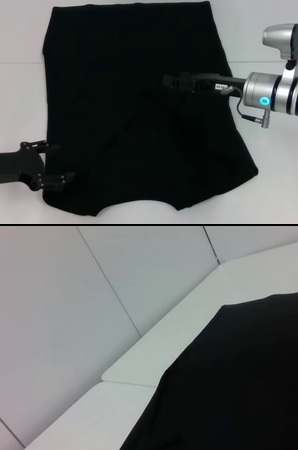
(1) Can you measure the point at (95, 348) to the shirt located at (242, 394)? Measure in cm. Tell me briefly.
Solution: 44.6 cm
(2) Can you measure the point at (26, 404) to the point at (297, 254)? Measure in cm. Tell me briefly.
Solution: 72.4 cm
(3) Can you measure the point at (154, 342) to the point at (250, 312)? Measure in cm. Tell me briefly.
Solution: 24.2 cm
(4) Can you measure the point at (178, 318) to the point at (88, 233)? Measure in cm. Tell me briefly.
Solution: 30.4 cm
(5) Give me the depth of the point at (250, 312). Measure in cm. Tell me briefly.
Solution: Roughly 67.4 cm from the viewpoint.
